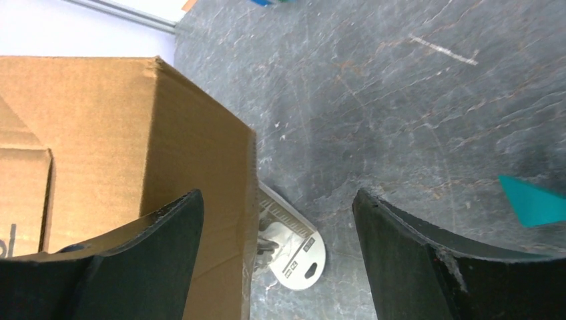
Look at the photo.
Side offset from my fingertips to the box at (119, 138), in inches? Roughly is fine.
Just about 3 inches to the left.
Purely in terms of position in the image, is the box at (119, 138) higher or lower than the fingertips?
The box at (119, 138) is higher in the image.
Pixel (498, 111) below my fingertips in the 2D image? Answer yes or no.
No.
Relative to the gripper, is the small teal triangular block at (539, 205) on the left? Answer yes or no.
no
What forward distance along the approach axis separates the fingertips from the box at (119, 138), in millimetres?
7 millimetres from the fingertips.
